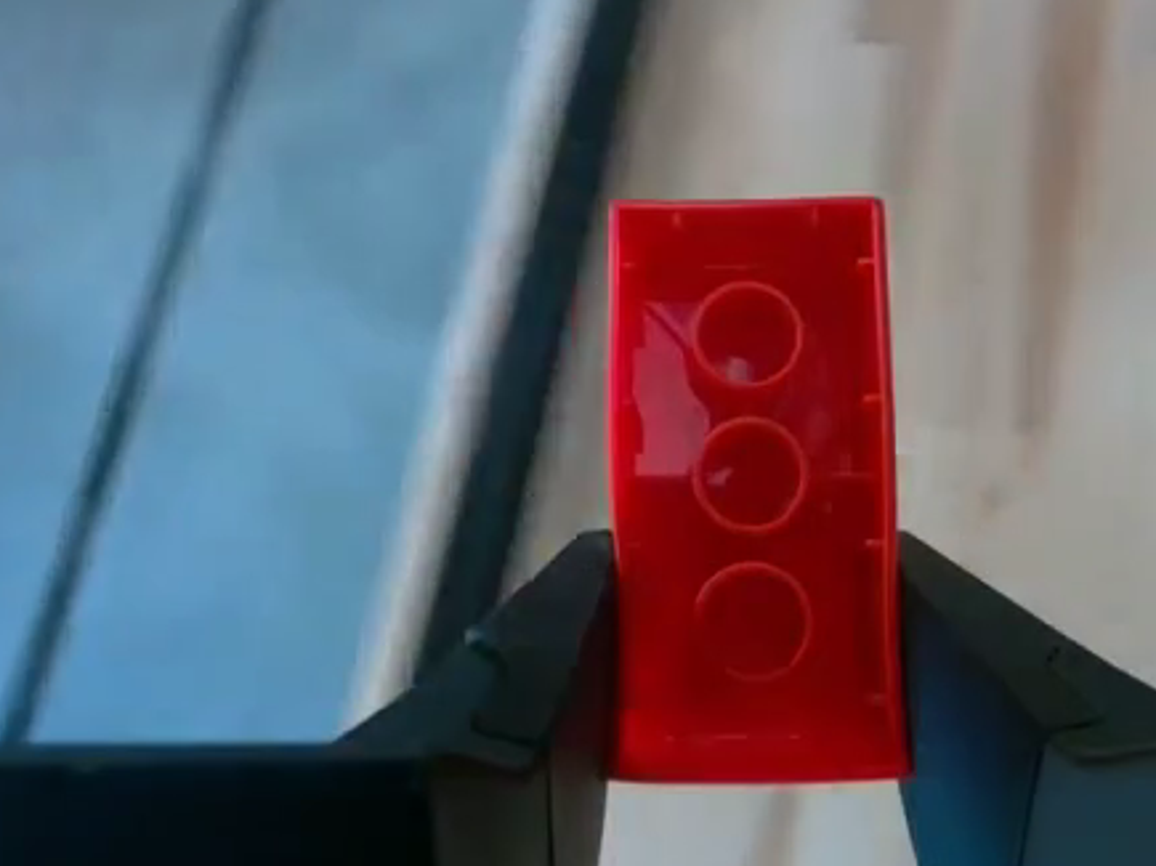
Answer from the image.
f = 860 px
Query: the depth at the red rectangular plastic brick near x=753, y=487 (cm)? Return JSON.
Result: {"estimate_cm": 9.5}
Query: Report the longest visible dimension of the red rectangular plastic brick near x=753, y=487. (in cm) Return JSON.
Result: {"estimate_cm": 6.4}
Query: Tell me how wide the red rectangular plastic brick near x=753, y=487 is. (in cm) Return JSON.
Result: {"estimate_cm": 3.1}
